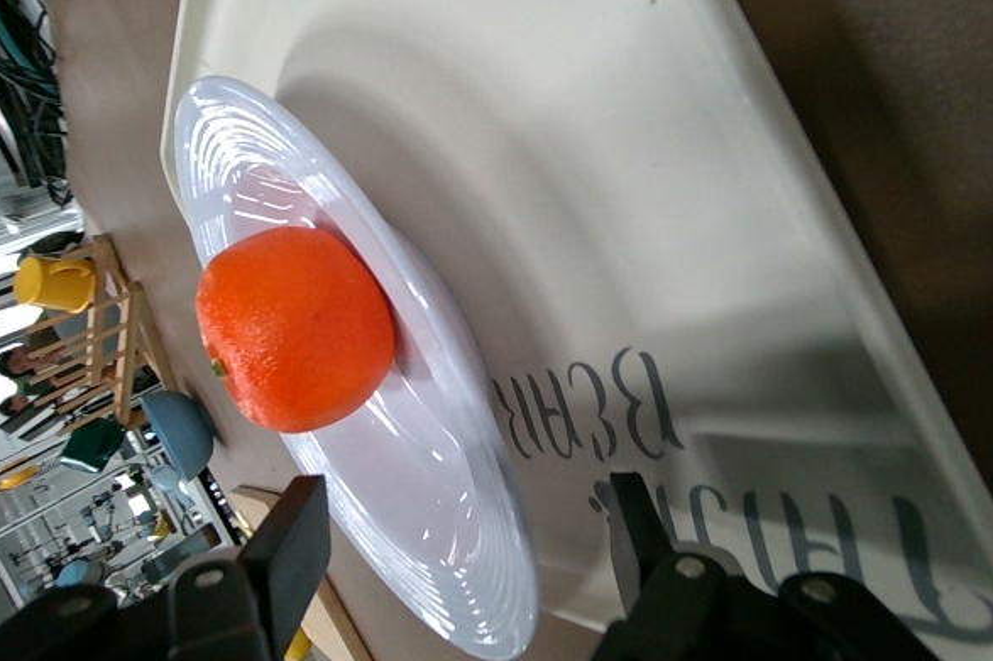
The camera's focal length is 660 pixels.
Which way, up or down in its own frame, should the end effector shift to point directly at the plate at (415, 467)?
You'd move down.
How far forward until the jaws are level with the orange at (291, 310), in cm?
The orange at (291, 310): 4.7 centimeters.
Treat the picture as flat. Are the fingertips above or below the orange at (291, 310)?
In the picture, the fingertips are below the orange at (291, 310).
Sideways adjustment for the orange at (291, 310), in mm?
For the orange at (291, 310): 58 millimeters left.
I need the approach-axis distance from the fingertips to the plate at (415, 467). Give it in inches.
4.0 inches ahead.
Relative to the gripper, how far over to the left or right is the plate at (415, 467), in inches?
1.1 inches left, more or less.
